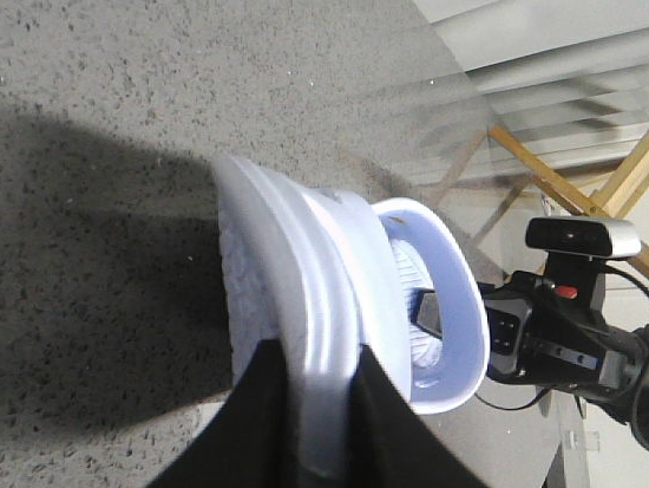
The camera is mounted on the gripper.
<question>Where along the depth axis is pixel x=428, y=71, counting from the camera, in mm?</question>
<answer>643 mm</answer>
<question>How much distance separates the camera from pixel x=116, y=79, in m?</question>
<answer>0.219 m</answer>
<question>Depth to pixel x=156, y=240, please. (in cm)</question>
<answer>23.2 cm</answer>
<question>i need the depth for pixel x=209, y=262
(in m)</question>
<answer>0.262 m</answer>
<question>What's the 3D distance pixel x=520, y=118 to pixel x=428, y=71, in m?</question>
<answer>0.454 m</answer>
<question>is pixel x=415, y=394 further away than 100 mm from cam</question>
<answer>yes</answer>
